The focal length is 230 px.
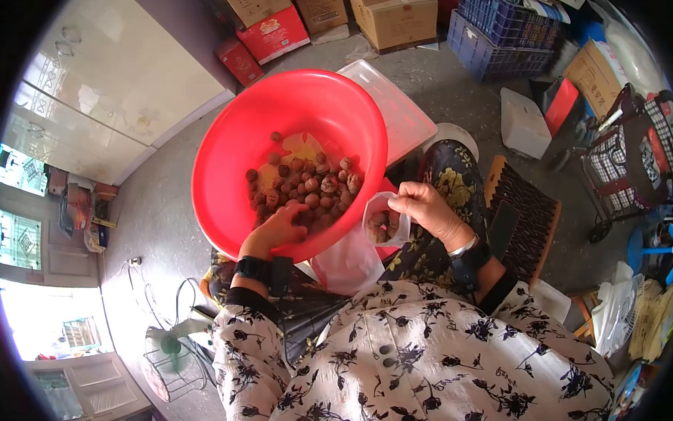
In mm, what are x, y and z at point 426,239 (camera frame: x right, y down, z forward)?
(173, 55, 415)

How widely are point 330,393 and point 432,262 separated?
0.977 ft

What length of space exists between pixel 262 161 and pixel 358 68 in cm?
44.0

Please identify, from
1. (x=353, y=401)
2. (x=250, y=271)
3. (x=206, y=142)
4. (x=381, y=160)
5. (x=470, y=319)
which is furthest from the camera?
(x=206, y=142)

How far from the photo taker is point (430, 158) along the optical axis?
442 millimetres

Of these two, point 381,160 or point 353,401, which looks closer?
point 353,401

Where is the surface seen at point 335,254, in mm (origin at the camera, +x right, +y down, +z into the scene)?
(-3, 105, 542)

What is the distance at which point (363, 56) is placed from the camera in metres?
1.033

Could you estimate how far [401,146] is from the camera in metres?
0.593

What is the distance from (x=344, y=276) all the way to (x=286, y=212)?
0.188 metres

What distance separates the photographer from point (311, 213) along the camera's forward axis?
535mm

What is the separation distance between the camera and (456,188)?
1.290 feet

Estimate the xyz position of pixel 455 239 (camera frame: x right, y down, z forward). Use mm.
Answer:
(198, 48, 347)

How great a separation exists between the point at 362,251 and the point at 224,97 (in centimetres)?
132.5

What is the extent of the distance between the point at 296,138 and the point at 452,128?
58.1 centimetres

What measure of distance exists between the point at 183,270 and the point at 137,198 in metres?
0.957

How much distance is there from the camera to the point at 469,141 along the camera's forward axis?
0.723 metres

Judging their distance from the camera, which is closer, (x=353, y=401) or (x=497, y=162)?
(x=353, y=401)

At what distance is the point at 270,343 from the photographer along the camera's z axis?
0.957ft

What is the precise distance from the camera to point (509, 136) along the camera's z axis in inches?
28.68

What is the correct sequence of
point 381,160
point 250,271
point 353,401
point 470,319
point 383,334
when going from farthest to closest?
point 381,160, point 250,271, point 383,334, point 470,319, point 353,401

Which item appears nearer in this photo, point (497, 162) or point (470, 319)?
point (470, 319)

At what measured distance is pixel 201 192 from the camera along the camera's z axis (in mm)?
533
